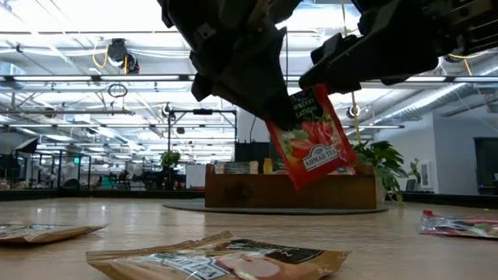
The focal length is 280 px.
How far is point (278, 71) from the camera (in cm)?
22.6
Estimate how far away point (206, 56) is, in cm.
25.0
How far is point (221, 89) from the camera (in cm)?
24.4
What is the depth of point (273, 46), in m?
0.221
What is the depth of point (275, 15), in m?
0.265
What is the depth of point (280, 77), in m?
0.228
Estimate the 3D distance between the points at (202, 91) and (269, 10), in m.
0.097
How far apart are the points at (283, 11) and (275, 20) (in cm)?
1.2
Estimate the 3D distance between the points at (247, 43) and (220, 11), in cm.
4.8
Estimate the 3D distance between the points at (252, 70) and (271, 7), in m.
0.069
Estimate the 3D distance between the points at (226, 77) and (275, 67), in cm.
4.0
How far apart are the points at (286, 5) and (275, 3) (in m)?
0.015
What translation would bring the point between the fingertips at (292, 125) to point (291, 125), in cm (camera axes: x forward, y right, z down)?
-0.5, -0.2, 0.1
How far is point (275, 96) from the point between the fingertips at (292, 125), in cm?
3.2
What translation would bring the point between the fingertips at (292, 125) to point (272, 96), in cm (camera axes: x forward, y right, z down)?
-1.5, -2.0, -2.2
